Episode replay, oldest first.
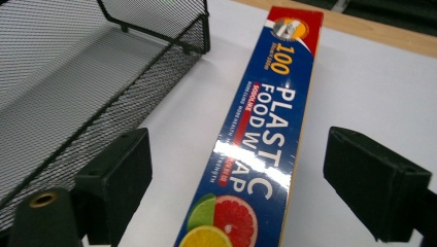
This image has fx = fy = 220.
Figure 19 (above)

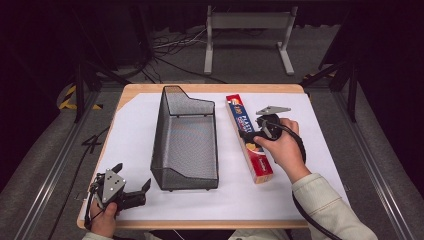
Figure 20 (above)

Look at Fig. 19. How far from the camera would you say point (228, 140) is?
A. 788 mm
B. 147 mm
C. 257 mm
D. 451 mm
B.
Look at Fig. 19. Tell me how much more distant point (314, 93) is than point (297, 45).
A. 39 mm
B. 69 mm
A.
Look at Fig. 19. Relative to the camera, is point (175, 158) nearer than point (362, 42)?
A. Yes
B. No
A.
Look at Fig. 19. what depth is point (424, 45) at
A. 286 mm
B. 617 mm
A.
